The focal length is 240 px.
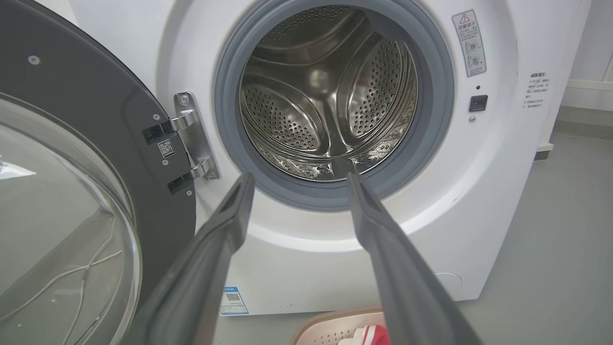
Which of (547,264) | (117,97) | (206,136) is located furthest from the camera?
(547,264)

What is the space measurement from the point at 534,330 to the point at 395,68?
2.319 ft

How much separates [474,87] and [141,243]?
1.579 ft

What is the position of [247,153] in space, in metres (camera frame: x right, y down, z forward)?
(-0.091, -0.019, 0.378)

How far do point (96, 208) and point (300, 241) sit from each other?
0.32 m

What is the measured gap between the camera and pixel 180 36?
11.67 inches

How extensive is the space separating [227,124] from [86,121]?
162mm

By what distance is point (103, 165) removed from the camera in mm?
243

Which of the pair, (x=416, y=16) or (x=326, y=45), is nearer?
(x=416, y=16)

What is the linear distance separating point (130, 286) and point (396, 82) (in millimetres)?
747

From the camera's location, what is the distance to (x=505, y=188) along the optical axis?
0.37 m

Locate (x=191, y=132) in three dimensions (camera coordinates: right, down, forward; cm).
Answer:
(-16.7, -4.9, 35.1)

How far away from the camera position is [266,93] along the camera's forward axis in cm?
70.5

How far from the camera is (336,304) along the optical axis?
53.4 cm

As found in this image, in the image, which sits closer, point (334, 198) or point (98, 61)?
point (98, 61)

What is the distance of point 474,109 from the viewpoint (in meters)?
0.33

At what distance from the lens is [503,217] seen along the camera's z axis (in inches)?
15.79

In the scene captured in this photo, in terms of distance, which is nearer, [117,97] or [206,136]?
[117,97]

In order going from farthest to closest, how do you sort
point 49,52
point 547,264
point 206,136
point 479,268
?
point 547,264
point 479,268
point 206,136
point 49,52

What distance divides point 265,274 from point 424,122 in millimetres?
412

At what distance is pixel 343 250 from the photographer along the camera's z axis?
17.59 inches

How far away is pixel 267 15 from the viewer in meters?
0.28

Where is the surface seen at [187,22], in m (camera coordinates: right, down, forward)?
(-0.145, -0.178, 0.288)
